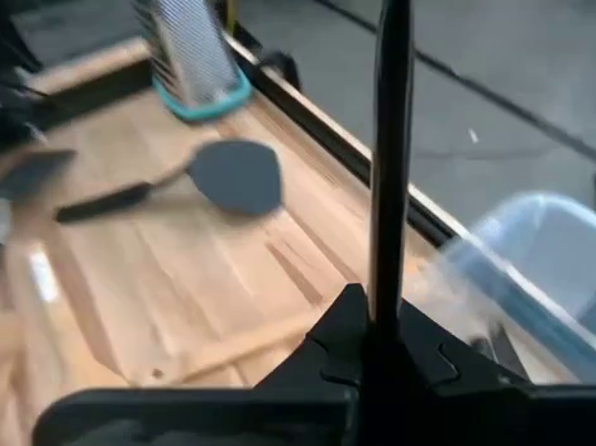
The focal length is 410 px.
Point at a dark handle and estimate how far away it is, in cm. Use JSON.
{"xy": [117, 201], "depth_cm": 49.8}
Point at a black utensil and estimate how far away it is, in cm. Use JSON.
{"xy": [232, 168], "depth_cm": 50.2}
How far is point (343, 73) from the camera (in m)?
2.33
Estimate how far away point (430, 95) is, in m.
2.14
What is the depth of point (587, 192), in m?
1.63
